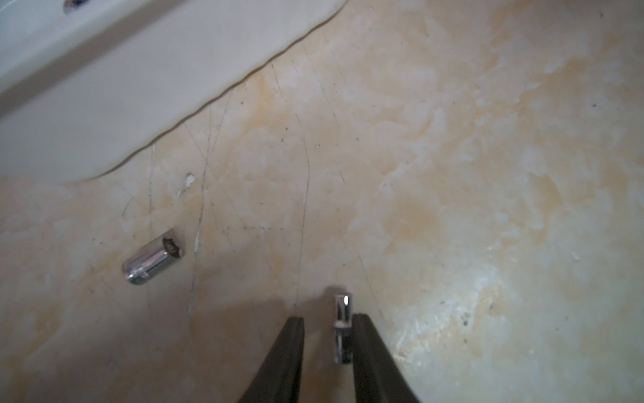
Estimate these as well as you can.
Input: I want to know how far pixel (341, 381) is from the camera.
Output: about 102 mm
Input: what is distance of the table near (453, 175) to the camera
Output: about 122 mm
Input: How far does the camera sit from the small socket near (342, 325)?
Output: about 101 mm
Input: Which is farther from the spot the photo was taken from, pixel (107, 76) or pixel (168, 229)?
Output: pixel (168, 229)
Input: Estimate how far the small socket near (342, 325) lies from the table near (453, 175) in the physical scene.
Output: about 92 mm
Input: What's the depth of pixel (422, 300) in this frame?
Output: about 109 mm
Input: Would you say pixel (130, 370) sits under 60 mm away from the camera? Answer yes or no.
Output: no
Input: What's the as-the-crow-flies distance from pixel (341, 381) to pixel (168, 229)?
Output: about 111 mm
